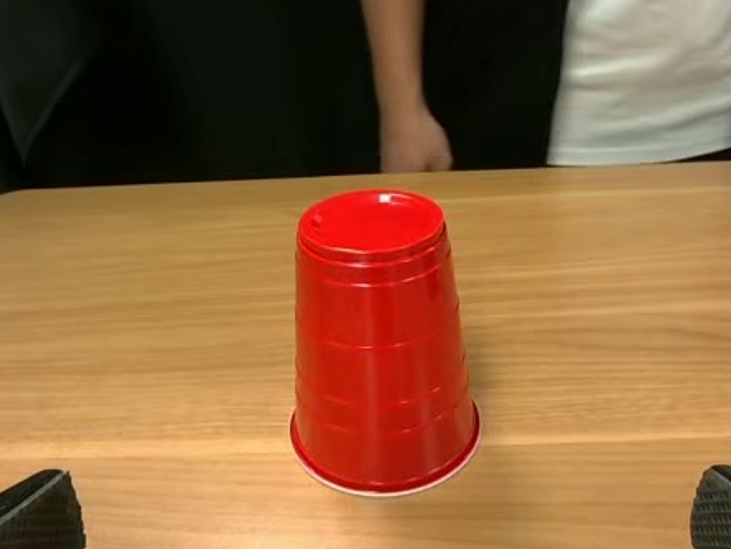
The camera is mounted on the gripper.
Depth check: is the spot at (188, 344) in front of the spot at (22, 110) from the camera's point of view? yes
depth of the spot at (287, 315)
Use inches. 16.4 in
The spot at (27, 505) is less than 6 in from camera, true? yes
depth of the spot at (239, 239)
Use inches. 20.3 in
Quick one: depth of the spot at (150, 211) (inches)? 22.7 in
How far away from the viewer does the spot at (14, 340) sit (inches)? 16.2 in
